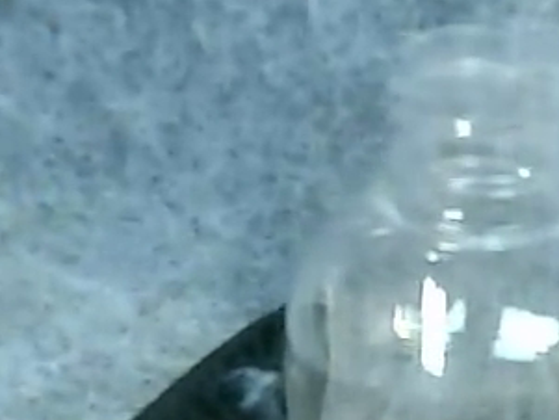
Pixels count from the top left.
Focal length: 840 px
distance camera to the spot at <244, 328> = 116 mm
nearer the camera, the spot at <28, 407> or the spot at <342, 357> = the spot at <342, 357>
the spot at <483, 275> range from camera = 107 mm
depth to the spot at <316, 73> = 108 mm
